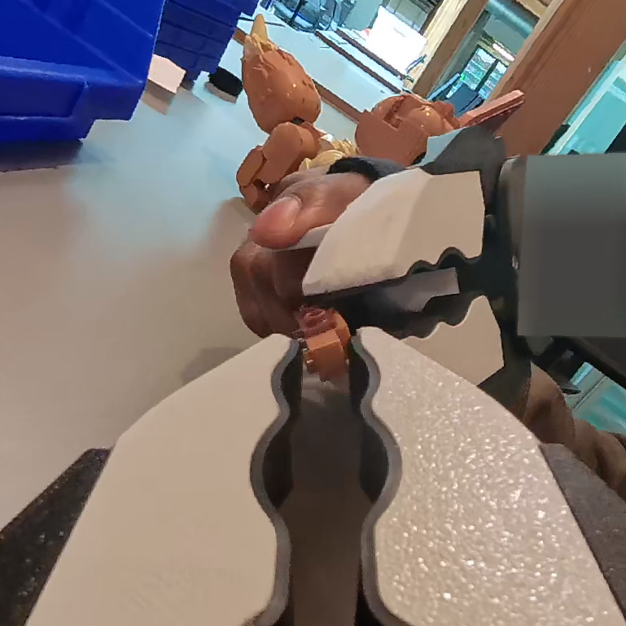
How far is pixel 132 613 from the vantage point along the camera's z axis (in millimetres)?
68

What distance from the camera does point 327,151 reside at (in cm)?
53.1

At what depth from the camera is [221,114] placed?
731 millimetres

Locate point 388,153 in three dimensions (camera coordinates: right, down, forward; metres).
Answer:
(0.064, -0.127, 0.556)

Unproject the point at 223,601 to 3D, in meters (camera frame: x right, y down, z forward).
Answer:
(-0.010, 0.032, 0.070)

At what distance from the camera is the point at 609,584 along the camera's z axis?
0.230ft

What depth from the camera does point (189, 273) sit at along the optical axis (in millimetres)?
377

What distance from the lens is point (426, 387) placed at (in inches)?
4.20

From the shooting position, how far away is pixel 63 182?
0.382 metres

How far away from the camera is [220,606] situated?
0.069 m

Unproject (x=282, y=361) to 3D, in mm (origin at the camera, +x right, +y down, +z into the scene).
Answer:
(-5, 9, 115)

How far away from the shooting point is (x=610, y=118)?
5077 millimetres
